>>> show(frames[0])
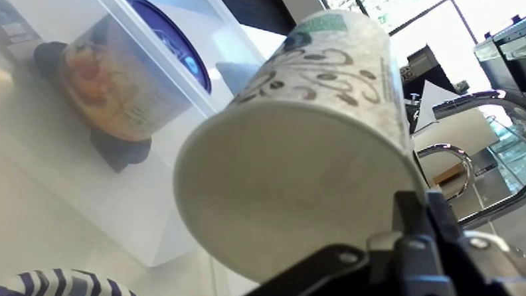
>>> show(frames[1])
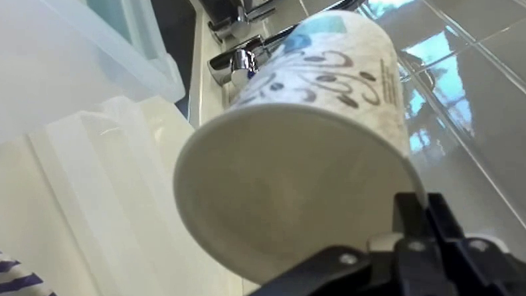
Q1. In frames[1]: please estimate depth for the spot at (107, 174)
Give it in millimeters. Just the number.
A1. 396

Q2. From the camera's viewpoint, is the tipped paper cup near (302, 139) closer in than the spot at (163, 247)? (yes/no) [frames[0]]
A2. Yes.

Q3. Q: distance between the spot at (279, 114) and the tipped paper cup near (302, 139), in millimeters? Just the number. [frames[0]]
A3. 11

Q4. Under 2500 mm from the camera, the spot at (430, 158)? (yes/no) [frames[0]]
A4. Yes.

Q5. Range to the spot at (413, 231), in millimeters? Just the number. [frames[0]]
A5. 132

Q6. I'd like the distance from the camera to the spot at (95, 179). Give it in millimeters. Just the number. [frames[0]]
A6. 349

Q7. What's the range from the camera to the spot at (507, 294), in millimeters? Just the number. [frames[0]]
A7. 92

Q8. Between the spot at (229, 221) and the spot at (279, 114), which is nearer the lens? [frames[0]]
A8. spot at (279, 114)

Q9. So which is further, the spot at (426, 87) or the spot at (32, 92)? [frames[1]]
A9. spot at (426, 87)

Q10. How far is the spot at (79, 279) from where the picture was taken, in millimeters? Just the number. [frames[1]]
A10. 323

